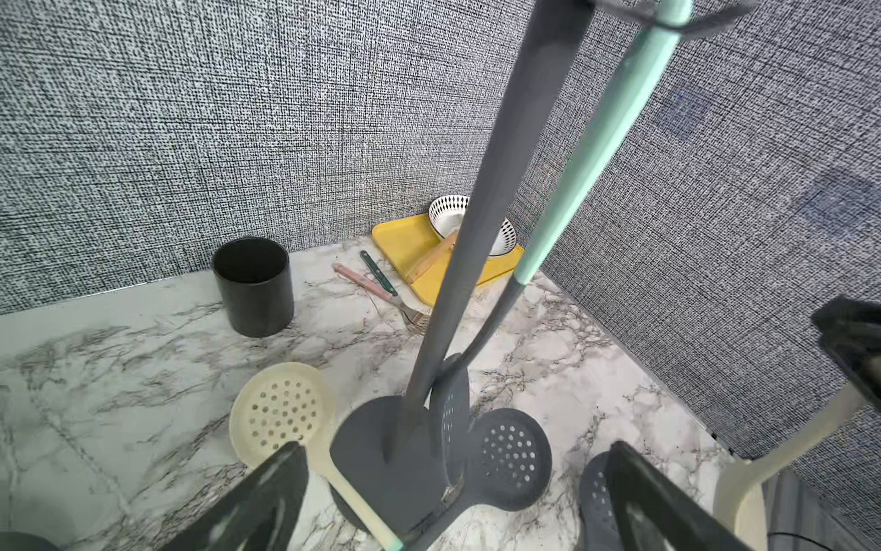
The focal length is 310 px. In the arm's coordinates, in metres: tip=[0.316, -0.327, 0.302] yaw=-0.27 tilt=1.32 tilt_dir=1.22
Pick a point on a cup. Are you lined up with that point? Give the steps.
Cup: pixel (252, 262)
Where the gripper would land if it went straight down: below the image
Gap right in the image: about -0.202 m
Gap up in the image: about 0.276 m
Image right, in the arm's axes = (cos(yaw), sin(yaw)) = (cos(-0.27), sin(-0.27)) = (0.964, -0.267)
Image up, in the arm's axes = (-sin(yaw), cos(yaw)) = (0.267, 0.964)
Move = gap right * image right + gap up * image up = -0.202 * (0.964, -0.267) + 0.276 * (0.267, 0.964) = (-0.121, 0.320) m
Goal = tip + move = (0.316, -0.327) + (-0.121, 0.320) = (0.195, -0.007) m
Distance to move = sqrt((-0.121)^2 + 0.320^2) = 0.342 m
Lined up (within 0.02 m)? 0.342 >= 0.02, so no
